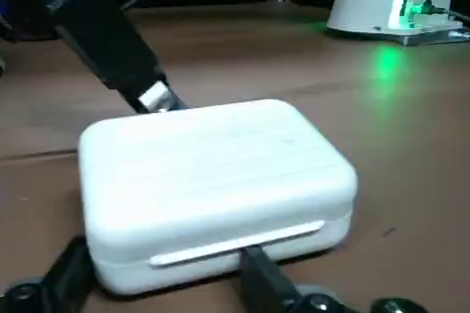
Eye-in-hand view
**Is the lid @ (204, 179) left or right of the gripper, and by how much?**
13 millimeters right

